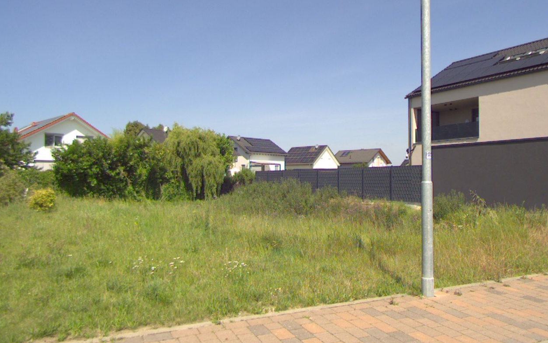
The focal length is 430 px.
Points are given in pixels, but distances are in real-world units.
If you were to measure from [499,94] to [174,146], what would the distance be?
27816mm

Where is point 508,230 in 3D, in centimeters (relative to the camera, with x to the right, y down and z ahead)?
(443, 108, 799)

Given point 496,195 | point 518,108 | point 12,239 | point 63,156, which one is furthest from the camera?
point 63,156

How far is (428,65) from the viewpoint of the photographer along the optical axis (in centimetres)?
497

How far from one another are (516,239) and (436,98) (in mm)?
20471

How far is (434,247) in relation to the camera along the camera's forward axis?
6.60 m

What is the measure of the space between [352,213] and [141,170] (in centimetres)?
2175

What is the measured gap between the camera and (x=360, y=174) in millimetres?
28127

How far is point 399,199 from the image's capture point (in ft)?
80.9

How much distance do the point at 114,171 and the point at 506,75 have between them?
30.2 m

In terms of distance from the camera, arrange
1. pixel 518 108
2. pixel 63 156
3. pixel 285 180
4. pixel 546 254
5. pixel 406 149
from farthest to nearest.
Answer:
pixel 63 156 > pixel 285 180 > pixel 406 149 > pixel 518 108 > pixel 546 254

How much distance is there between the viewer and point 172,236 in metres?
8.75

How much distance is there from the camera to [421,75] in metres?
5.08

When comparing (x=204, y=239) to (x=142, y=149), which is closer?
(x=204, y=239)

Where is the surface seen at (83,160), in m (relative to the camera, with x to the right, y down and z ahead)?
(-15.26, -0.89, 35.07)

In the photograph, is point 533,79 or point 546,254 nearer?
point 546,254

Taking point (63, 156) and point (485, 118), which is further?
point (63, 156)

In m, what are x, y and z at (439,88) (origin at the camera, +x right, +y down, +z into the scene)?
(10.10, -4.83, 25.74)

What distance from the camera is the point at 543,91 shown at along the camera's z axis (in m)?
20.5

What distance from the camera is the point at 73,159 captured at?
34.1 meters

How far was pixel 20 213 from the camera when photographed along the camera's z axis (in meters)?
12.1

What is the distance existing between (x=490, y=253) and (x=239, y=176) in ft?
133

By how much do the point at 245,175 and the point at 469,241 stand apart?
38198 millimetres
